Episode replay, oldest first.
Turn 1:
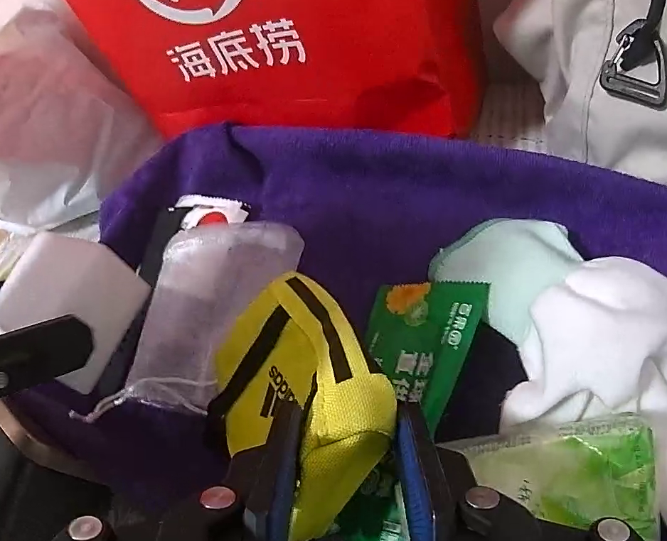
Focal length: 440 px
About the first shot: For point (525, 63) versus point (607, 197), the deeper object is point (525, 63).
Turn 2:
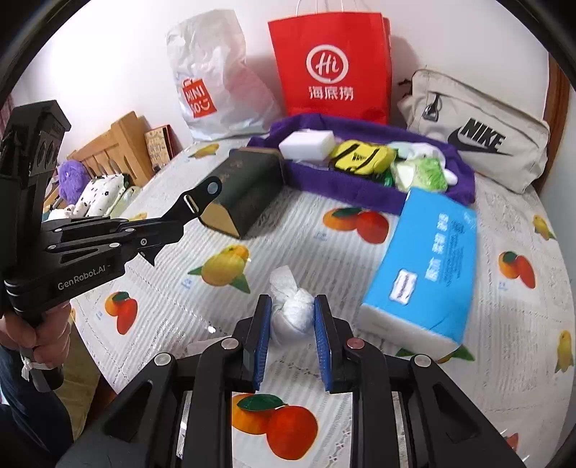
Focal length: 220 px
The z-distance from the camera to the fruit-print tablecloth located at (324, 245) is 25.2 centimetres.
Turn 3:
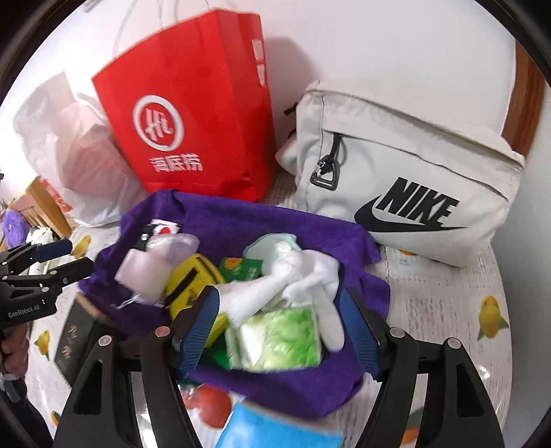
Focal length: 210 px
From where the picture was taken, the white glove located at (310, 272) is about 18.5 centimetres away.
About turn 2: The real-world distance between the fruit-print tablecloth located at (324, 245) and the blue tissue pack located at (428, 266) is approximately 12.5 centimetres.
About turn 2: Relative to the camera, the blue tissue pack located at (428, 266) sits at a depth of 15.0 centimetres.
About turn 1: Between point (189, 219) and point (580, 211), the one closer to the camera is point (580, 211).
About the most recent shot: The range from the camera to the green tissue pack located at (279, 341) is 15.9 centimetres.
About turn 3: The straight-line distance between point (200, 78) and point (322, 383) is 30.0 centimetres.
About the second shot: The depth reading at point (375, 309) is 14.3 centimetres.
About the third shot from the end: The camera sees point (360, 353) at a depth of 12.2 centimetres.
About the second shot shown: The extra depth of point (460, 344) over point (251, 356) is 4.4 centimetres.
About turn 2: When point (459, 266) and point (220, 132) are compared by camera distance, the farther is point (220, 132).
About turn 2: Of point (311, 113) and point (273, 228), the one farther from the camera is point (311, 113).
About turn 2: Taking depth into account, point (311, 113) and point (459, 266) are 41.7 centimetres apart.
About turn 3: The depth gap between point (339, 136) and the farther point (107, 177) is 6.5 centimetres.
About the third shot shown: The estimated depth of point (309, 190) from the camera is 24.7 centimetres.
